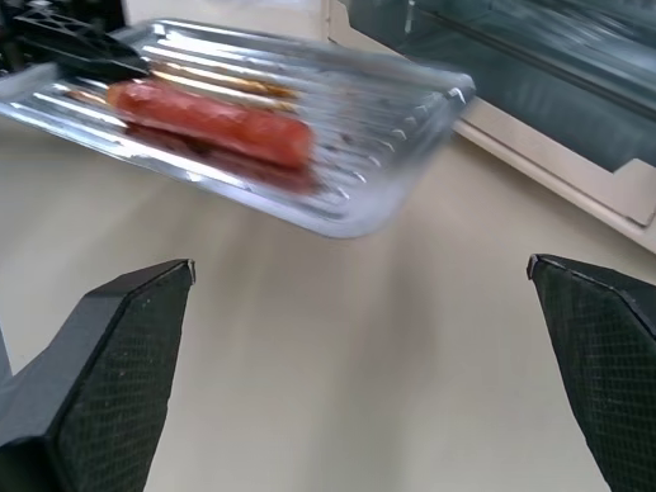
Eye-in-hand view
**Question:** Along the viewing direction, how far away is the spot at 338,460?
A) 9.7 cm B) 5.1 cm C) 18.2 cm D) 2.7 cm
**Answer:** C

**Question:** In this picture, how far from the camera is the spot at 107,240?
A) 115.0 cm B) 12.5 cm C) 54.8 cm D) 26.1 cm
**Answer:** D

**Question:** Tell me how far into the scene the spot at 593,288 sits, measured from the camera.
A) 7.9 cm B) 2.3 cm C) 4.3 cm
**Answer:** A

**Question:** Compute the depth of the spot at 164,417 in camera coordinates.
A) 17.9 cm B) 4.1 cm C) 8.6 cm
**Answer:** C

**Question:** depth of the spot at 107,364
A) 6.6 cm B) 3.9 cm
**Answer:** A

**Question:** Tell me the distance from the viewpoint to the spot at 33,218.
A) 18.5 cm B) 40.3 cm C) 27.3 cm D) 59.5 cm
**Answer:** C

